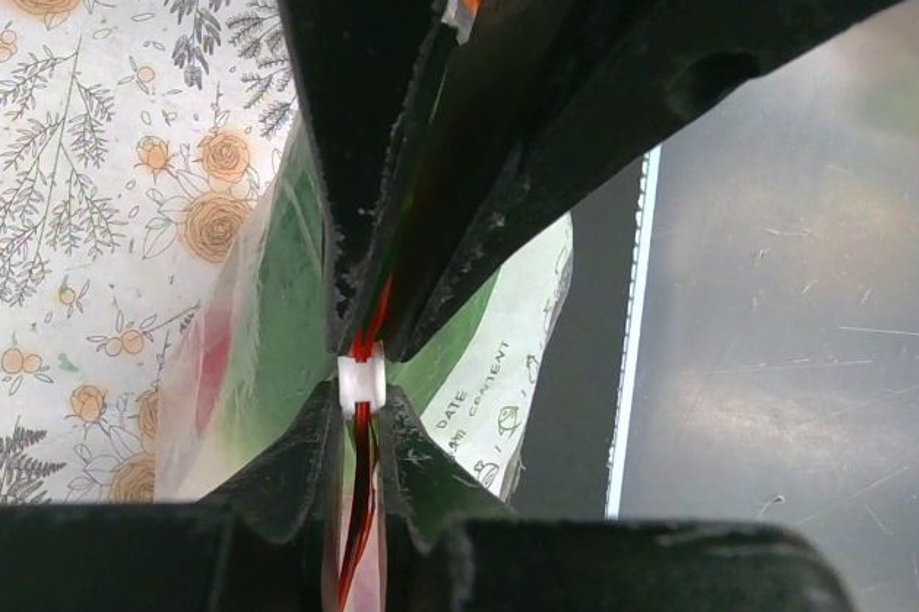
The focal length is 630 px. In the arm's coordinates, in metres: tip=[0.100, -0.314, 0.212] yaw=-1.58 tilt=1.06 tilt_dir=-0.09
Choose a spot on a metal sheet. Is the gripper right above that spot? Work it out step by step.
Metal sheet: at (808, 419)
Where the gripper would land: (309, 421)
Error right in the image ≈ 0.305 m
Error up in the image ≈ 0.004 m
Image right, in the arm's axes = (cos(yaw), sin(yaw)) = (cos(-1.58), sin(-1.58)) = (-0.009, -1.000)
Image up, in the arm's axes = (-sin(yaw), cos(yaw)) = (1.000, -0.009)
Move = error right × image right + error up × image up = 0.305 × (-0.009, -1.000) + 0.004 × (1.000, -0.009) = (0.001, -0.305) m
Target = tip + move = (0.100, -0.314) + (0.001, -0.305) = (0.101, -0.619) m
Length of the move = √(0.001² + (-0.305)²) = 0.305 m
Lined up (within 0.02 m)? 0.305 ≥ 0.02, so no
